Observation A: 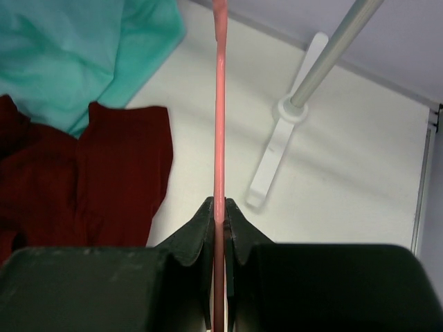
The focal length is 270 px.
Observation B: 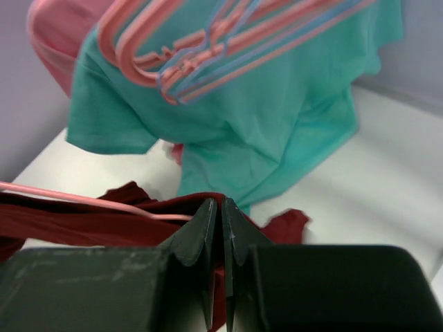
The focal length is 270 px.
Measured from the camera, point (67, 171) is 643 millimetres away.
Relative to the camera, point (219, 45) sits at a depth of 283 millimetres.
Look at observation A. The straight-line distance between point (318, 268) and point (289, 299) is 6 millimetres.
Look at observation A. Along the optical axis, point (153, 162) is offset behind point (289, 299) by 375 millimetres.
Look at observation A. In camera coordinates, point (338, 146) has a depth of 494 millimetres.
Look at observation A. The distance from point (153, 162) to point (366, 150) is 382 millimetres.
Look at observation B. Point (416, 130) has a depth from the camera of 488 millimetres.
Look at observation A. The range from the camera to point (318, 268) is 32 millimetres.
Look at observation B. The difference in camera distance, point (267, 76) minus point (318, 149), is -75 millimetres.
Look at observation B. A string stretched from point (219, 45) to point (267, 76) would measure 169 millimetres.
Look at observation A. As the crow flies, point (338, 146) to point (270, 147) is 140 millimetres.
